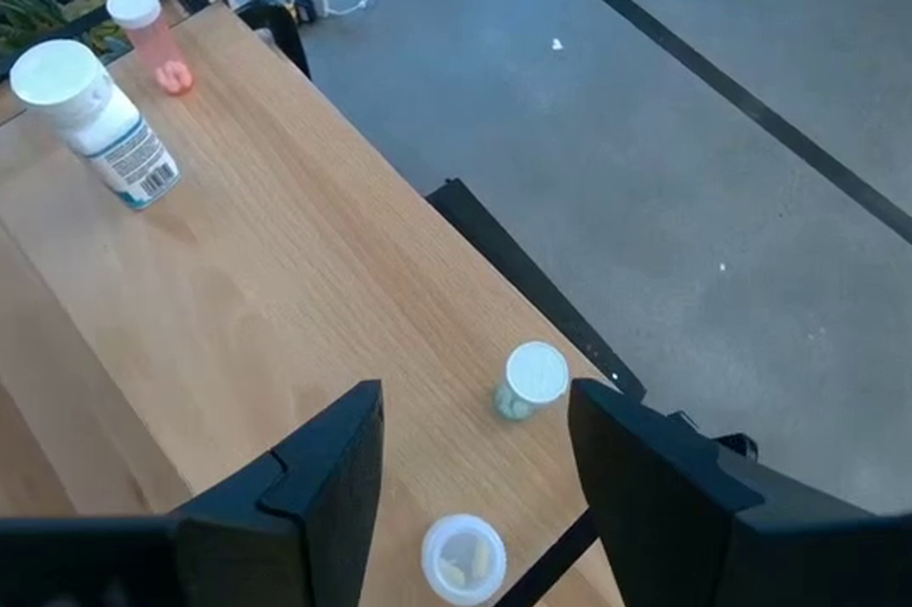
To center the pink vial on the gripper's axis, what sideways and vertical motion is required in cm? Number only. Use signs: + is right and down. [-18.1, -7.7]
Shift the hand to face the white bottle at column 60, row 79: how much over and up or down in cm? Number only. Count right and down as positive. [-18.4, -6.6]
Along the approach axis only, how far from the fingertips to the white bottle at column 60, row 79 in cm? Number only. 17.8
How far does the arm still need to advance before the fingertips are even with the pink vial in cm? Number only. 27.8
